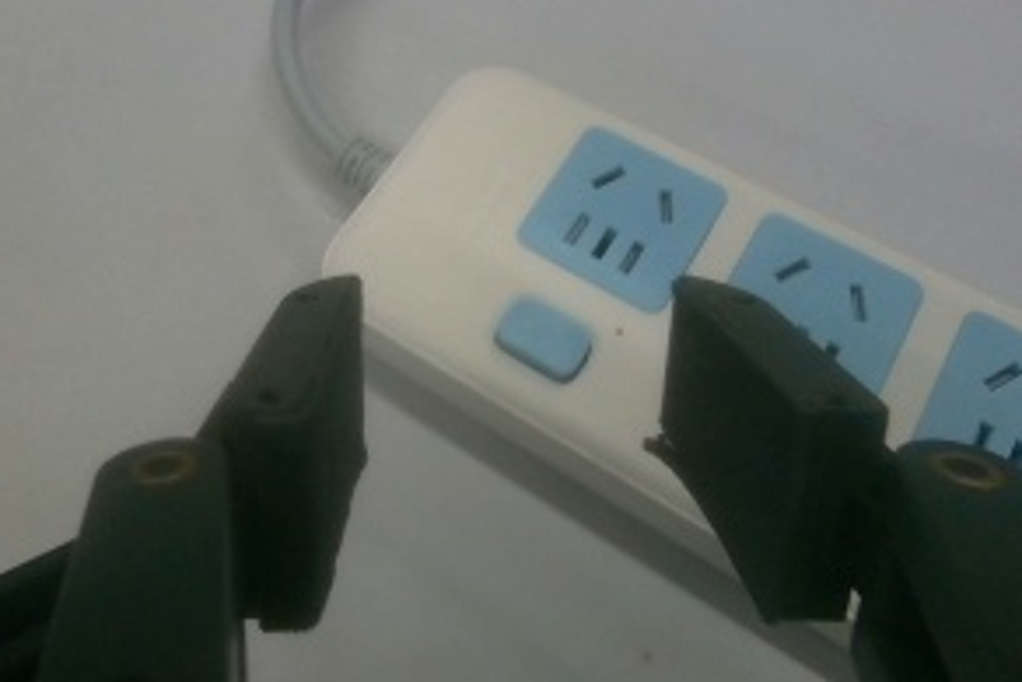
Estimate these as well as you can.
Say the depth of the strip.
=> 15.1cm, roughly.
Need depth of the small blue switch from the camera.
=> Maybe 14.9cm.
How long is the small blue switch please?
=> It comes to about 1.8cm.
need width of the small blue switch
=> Around 1.3cm across.
